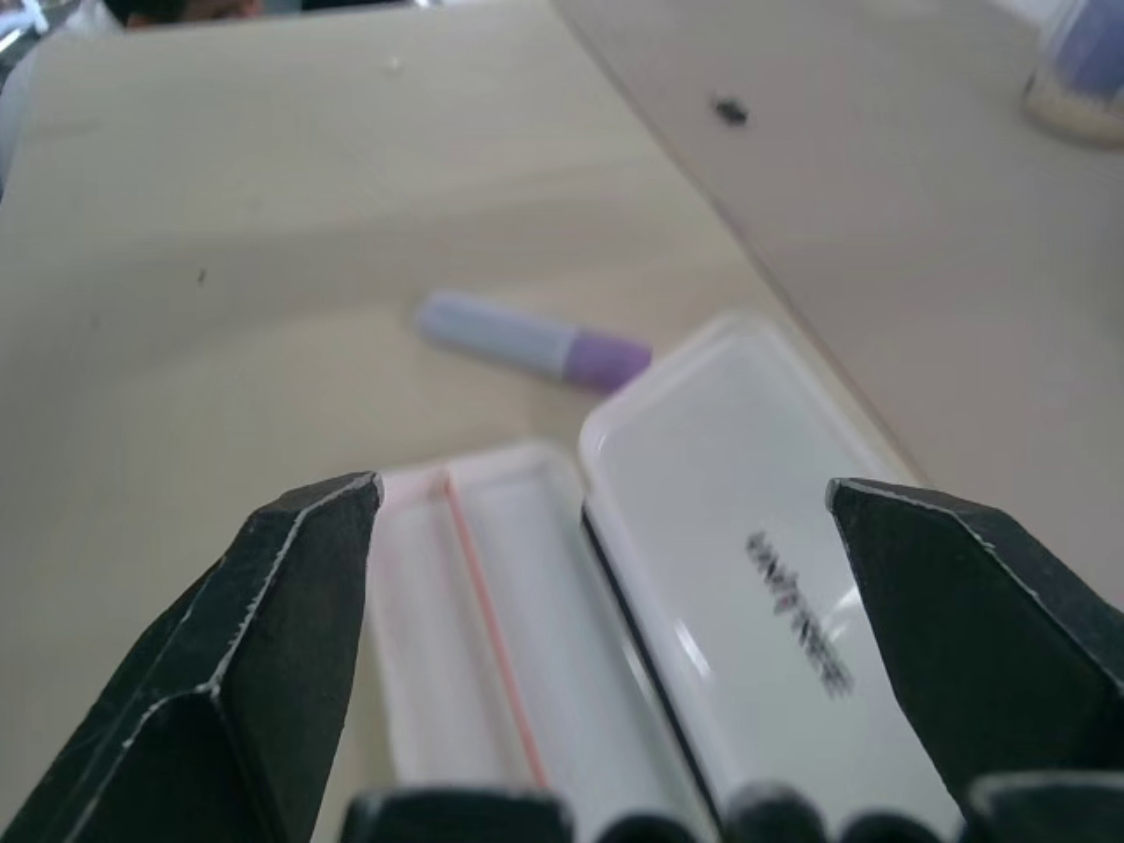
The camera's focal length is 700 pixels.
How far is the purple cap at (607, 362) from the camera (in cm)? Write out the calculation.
Physical span ≈ 2.5 cm
Opposite edges: (598, 390), (616, 337)
Apparent span = √((616 - 598)² + (390 - 337)²) = 56 px
Depth = focal length × physical span / apparent span = 700 × 2.5 / 56 = 31.2 cm
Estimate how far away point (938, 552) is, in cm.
7.7
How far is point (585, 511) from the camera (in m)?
0.265
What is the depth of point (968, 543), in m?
0.072
